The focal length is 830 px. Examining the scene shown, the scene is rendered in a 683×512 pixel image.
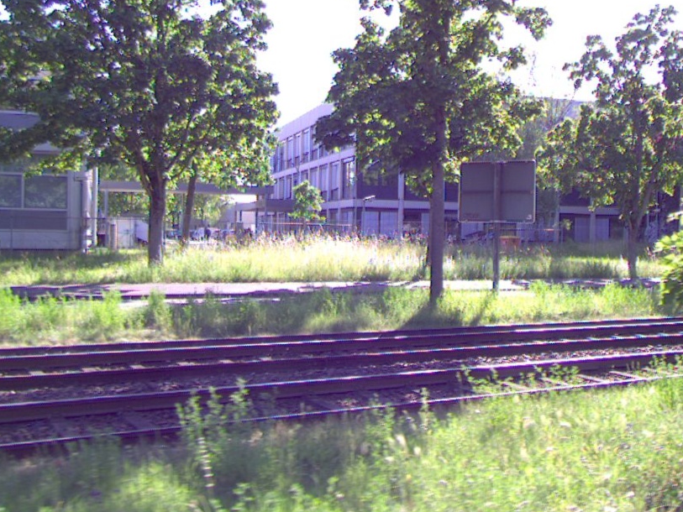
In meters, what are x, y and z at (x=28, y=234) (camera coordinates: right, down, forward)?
(-13.72, -0.92, 36.40)

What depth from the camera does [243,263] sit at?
28.2m

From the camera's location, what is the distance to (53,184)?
122 ft

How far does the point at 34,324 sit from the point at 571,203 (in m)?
64.8

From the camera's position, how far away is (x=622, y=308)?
18031 mm

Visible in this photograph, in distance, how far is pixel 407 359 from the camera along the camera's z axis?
35.6ft

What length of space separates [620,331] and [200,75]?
1504 centimetres

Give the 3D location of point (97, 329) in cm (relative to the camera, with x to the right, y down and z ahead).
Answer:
(-364, 105, 1239)

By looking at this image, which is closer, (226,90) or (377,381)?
(377,381)

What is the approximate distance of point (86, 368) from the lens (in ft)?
31.4

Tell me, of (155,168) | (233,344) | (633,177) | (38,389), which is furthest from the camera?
(633,177)

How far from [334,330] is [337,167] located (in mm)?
56760

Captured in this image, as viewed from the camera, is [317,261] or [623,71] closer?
[317,261]

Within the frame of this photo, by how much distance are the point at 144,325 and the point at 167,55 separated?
43.1 feet

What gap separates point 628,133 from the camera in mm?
42056

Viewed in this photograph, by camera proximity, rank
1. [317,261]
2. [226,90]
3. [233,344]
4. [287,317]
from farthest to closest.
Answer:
1. [317,261]
2. [226,90]
3. [287,317]
4. [233,344]

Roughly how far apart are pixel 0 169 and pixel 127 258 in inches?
376

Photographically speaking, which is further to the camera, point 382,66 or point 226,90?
point 226,90

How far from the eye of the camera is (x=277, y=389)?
29.6ft

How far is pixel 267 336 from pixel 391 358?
89.2 inches

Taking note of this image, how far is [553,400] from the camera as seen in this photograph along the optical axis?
22.2 feet

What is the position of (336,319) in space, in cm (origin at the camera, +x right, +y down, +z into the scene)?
(-9, 107, 1445)

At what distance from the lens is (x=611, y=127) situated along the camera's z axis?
124 feet
